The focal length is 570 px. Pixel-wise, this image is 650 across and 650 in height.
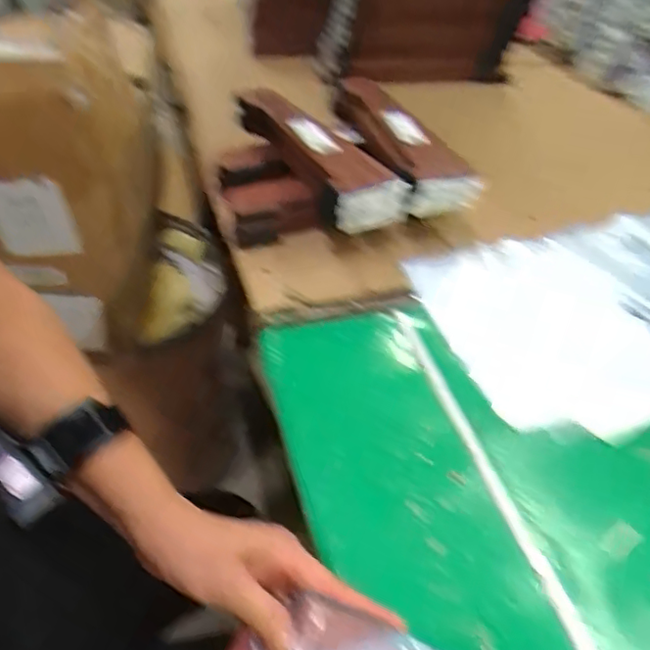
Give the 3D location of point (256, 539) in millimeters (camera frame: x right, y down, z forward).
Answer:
(-45, 142, 377)

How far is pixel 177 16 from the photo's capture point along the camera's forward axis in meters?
1.29

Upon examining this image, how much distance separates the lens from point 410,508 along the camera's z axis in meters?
0.45

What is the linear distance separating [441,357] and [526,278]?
16.9 cm

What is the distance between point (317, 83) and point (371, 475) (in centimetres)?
80.0

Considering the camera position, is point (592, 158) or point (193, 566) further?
point (592, 158)

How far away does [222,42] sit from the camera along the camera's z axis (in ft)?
3.81

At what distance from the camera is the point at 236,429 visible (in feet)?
3.88

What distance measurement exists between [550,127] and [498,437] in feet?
3.02

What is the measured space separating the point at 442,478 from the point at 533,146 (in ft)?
3.40

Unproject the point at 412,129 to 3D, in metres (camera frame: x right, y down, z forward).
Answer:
(0.111, -0.248, 0.722)

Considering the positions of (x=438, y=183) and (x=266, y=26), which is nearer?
(x=438, y=183)

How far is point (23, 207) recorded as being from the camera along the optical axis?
57.1 centimetres

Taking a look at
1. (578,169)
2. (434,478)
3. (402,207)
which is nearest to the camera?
(434,478)

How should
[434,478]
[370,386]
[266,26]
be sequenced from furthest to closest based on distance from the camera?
[266,26] → [370,386] → [434,478]

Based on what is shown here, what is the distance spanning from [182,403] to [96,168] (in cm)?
50.6

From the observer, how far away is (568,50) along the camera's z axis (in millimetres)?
1133

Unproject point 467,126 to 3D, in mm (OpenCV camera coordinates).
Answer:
(345, -480, 1379)

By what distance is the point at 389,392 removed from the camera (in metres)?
0.53

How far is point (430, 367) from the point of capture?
1.811ft

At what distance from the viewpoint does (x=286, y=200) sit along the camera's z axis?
68.8 cm

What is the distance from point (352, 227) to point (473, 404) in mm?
241

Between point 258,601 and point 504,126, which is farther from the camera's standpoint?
point 504,126
